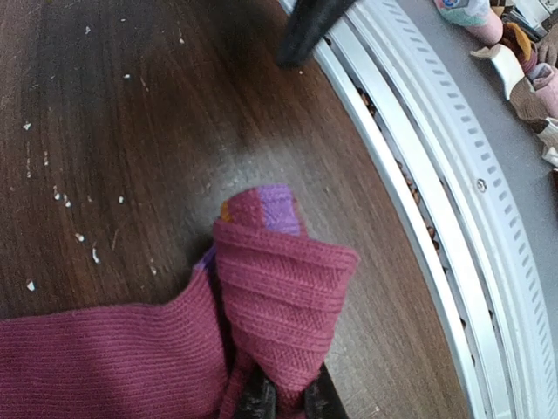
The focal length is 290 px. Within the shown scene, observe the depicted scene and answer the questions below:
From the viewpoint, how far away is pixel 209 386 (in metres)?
0.088

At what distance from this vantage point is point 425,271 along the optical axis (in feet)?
0.465

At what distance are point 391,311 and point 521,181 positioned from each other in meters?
0.197

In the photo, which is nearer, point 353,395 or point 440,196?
point 353,395

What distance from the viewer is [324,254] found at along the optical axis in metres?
0.075

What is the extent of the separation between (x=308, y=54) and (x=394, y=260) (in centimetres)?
10.0

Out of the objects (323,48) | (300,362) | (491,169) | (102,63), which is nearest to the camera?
(300,362)

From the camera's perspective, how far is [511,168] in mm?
203

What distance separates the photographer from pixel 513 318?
0.161 meters

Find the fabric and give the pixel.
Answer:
(280, 289)

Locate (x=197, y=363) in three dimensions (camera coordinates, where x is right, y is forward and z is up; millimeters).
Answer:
(-30, 88, -49)

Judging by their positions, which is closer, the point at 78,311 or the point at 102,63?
the point at 78,311

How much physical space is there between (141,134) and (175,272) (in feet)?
0.191

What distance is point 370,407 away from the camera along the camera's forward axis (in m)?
0.112

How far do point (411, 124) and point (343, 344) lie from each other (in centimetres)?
13.3

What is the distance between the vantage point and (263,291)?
77mm

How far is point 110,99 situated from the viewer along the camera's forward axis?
10.6cm

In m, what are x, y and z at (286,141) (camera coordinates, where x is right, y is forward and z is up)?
(0.000, 0.131, 0.035)
